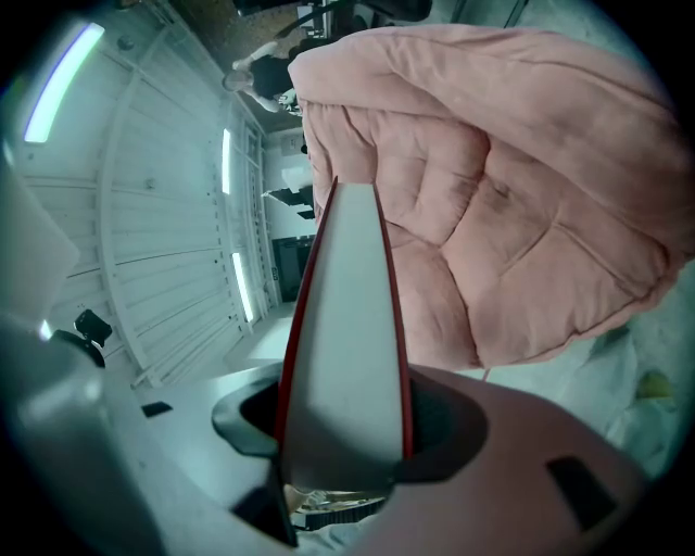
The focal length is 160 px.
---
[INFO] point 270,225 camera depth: 13.1ft
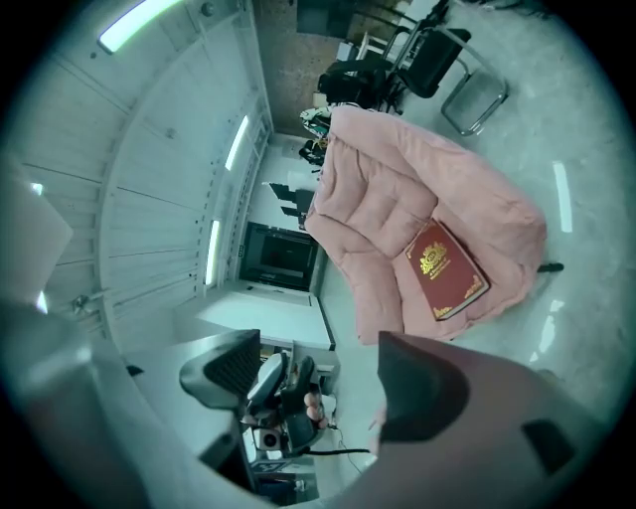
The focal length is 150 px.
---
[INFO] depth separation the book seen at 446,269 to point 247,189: 11.3ft
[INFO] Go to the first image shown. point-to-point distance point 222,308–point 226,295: 0.9ft
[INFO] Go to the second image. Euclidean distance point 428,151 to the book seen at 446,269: 1.0ft
